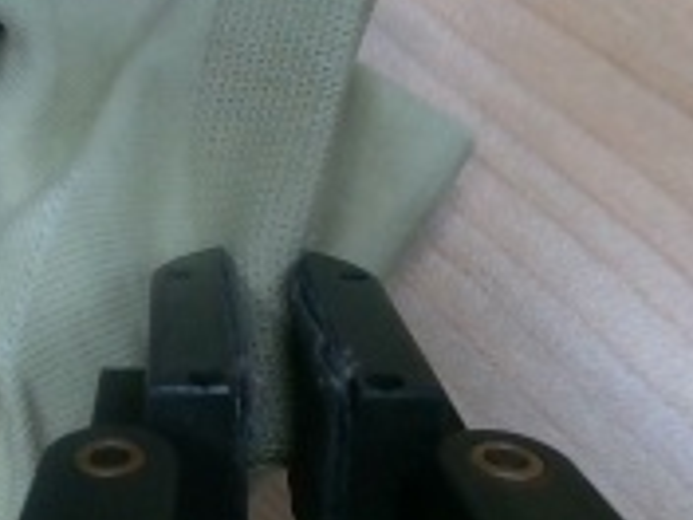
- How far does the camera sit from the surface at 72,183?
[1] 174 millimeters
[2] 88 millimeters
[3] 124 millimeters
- 2
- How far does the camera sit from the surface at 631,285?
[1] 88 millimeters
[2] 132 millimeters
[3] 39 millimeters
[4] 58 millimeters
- 2
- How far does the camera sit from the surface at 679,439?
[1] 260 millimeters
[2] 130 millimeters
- 2
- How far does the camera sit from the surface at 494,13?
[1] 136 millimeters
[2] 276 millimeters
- 1
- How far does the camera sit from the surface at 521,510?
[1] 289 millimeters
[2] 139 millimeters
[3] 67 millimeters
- 3
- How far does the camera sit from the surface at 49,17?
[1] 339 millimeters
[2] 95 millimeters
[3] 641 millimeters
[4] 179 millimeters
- 2
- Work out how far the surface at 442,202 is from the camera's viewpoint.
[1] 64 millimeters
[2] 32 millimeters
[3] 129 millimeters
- 3
